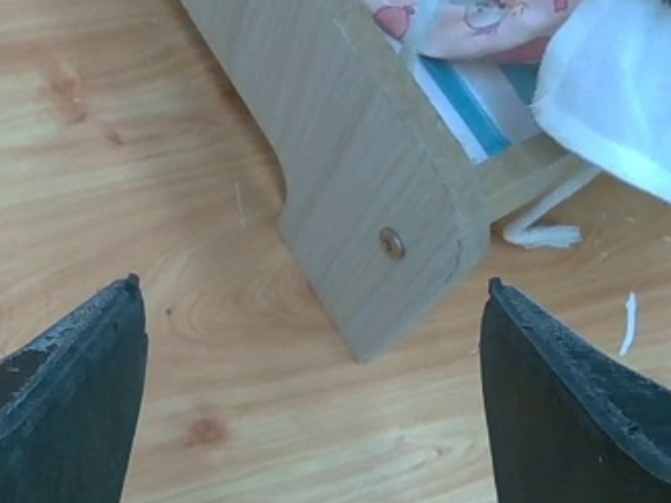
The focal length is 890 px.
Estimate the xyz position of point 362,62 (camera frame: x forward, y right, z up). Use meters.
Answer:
(0.275, 0.008, 0.059)

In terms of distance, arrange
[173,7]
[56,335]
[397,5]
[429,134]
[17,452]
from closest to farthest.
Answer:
[17,452]
[56,335]
[429,134]
[397,5]
[173,7]

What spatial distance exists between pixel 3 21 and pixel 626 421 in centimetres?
40.0

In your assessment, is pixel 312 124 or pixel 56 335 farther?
pixel 312 124

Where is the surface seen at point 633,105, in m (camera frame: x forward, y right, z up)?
(0.271, 0.091, 0.045)

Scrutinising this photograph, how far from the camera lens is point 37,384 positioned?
0.10 m

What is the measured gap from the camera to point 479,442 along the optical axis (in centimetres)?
39.6

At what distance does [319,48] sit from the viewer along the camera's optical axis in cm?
29.4

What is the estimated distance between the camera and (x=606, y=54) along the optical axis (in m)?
0.27

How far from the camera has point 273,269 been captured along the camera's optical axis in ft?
1.32

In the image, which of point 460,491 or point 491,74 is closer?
point 491,74

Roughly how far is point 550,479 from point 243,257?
304 millimetres

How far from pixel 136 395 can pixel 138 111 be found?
29.9cm

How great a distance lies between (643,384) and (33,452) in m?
0.07

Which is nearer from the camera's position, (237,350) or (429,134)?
(429,134)

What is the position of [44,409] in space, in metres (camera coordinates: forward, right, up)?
(0.092, -0.030, -0.016)

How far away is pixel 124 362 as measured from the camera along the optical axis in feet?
0.43

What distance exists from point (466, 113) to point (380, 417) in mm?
140

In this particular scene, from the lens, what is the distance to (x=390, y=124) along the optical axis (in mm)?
277

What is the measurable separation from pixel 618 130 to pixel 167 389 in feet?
0.69

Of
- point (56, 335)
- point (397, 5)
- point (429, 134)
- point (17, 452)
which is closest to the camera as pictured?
point (17, 452)

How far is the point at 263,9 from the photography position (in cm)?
31.9

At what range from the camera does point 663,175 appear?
0.28 m
